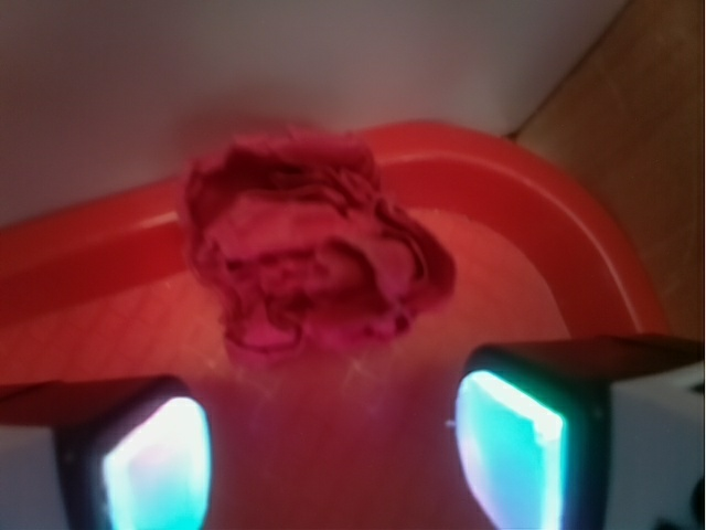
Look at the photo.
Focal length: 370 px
Input: which one is more distant the surface at (597,97) or the surface at (665,31)
Use a full sentence.
Output: Depth comparison of the surface at (597,97) and the surface at (665,31): the farther is the surface at (597,97).
Input: What depth would a depth sensor at the camera report for the surface at (248,383)? Use a full sentence.
Output: Relative to the camera, the surface at (248,383) sits at a depth of 3.5 inches.
Input: Compute the depth of the surface at (44,214) in camera coordinates. Use a full sentence.
Output: The distance from the camera to the surface at (44,214) is 3.2 inches.
Input: What's the depth of the surface at (651,175) in this frame? Use a full sentence.
Output: The camera is separated from the surface at (651,175) by 3.1 inches.
Input: Less than 1.6 inches from the camera: is that where the surface at (393,52) is? Write 1 for yes and 0 for no.
Output: 0
Input: Where along the depth axis is the surface at (267,119), counting from the camera? Use a full sentence.
Output: From the lens, the surface at (267,119) is about 3.1 inches away.
